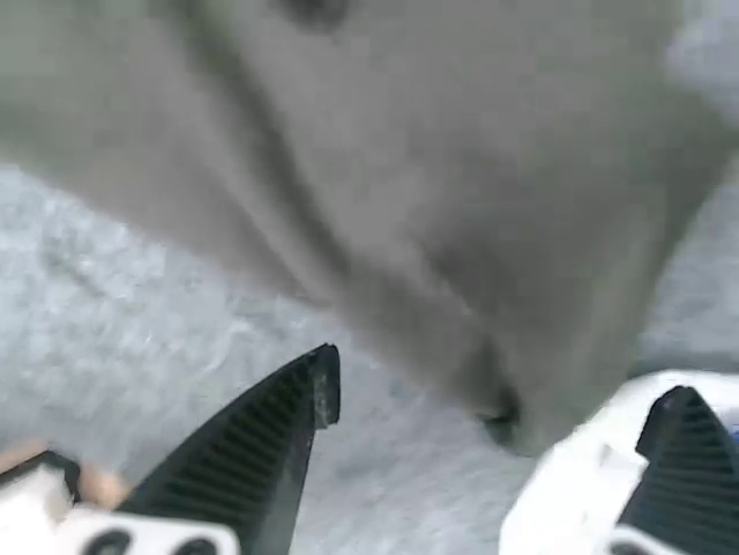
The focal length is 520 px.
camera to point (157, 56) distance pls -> around 15.7 centimetres
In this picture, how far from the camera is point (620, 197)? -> around 17.5 centimetres
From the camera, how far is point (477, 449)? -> around 22.3 centimetres
